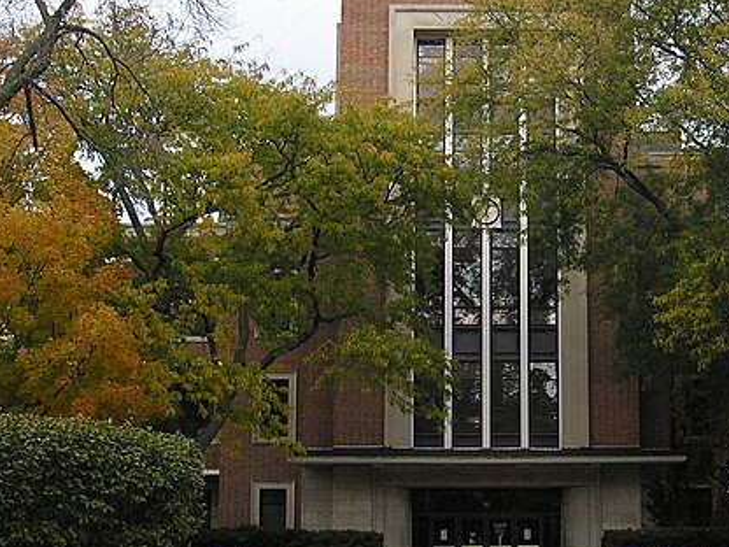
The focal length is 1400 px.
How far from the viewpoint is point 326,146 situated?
32.0m

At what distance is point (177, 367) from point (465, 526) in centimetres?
1165

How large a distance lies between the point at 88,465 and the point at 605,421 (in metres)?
25.7

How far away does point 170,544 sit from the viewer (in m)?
14.7

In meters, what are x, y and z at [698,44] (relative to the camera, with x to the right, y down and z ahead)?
(7.43, -5.09, 30.43)

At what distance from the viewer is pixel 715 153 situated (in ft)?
99.6

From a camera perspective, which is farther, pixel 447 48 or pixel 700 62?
pixel 447 48

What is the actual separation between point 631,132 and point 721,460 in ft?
32.1

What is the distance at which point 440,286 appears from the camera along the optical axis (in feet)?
127

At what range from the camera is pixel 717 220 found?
30397mm

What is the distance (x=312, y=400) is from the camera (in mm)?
40429

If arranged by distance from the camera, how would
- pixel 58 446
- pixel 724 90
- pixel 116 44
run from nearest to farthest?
pixel 58 446 < pixel 116 44 < pixel 724 90

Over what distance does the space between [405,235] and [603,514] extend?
401 inches

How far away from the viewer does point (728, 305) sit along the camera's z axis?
3066 cm

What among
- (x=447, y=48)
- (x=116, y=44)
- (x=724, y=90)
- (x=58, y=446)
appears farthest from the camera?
(x=447, y=48)

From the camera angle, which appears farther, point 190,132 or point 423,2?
point 423,2

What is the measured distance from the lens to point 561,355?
38027 mm

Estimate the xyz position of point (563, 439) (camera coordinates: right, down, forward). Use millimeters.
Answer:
(5332, 4442, 37391)

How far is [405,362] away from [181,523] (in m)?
18.9

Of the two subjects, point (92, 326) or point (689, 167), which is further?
point (689, 167)

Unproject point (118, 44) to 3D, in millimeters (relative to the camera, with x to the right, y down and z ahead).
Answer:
(-4288, -4003, 24689)

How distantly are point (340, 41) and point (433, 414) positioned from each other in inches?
467

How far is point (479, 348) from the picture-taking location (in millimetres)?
38371
